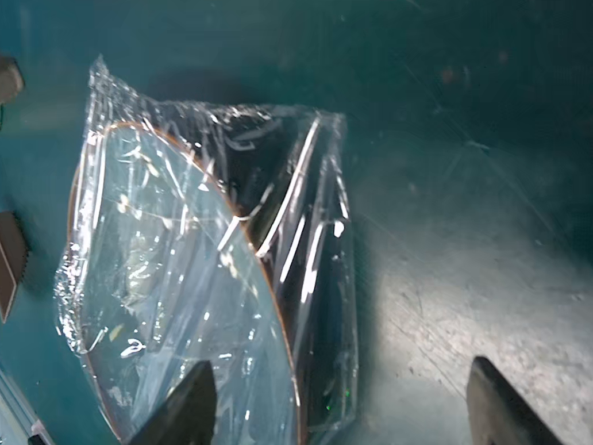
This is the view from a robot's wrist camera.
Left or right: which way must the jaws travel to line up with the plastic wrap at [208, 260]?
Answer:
left
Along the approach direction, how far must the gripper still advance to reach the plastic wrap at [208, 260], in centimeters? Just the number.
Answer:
7
